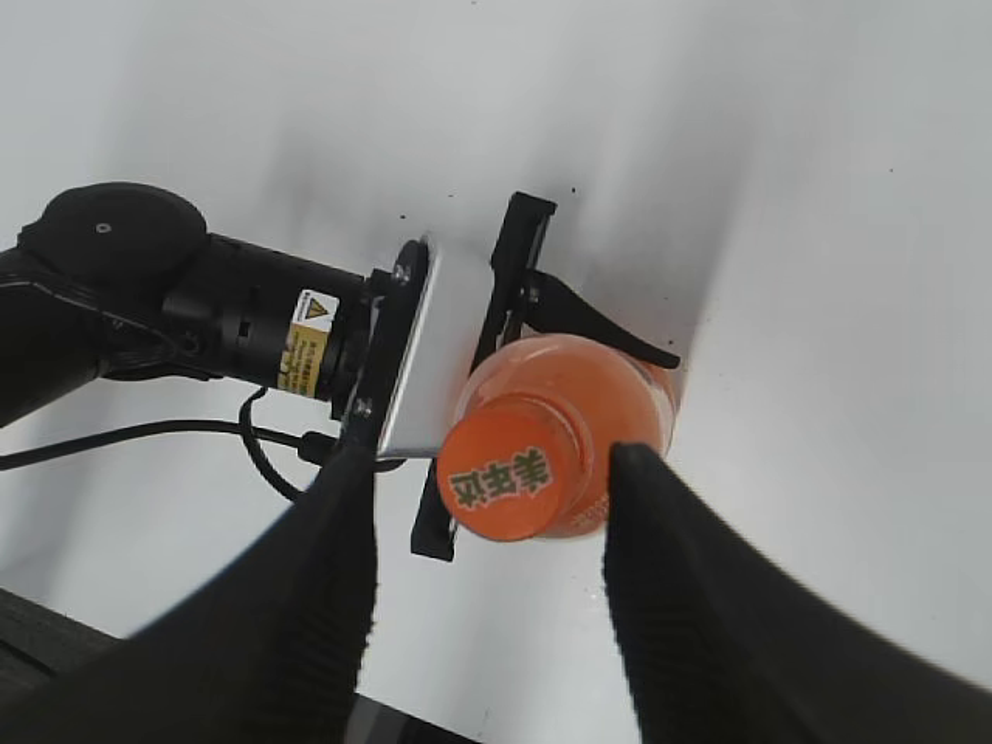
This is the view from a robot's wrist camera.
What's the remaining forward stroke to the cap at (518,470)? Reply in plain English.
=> Estimated 1 inch.
